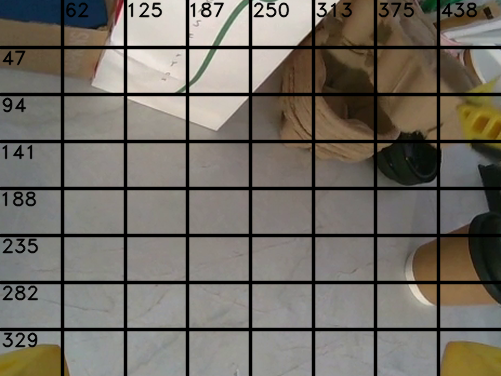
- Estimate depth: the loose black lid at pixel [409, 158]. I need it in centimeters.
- 46.3 cm.
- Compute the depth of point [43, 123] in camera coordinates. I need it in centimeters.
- 30.6 cm.
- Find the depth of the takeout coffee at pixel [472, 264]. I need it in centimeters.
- 37.0 cm.
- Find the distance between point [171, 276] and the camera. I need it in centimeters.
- 31.2 cm.
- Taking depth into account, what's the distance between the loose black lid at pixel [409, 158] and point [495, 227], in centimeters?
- 11.9 cm.
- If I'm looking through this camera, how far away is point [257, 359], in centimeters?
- 32.3 cm.
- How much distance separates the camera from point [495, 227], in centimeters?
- 37.6 cm.
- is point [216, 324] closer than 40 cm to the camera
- Yes.
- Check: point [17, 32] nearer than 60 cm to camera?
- Yes.
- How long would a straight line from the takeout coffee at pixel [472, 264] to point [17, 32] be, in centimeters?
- 39.5 cm.
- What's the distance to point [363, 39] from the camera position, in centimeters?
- 37.1 cm.
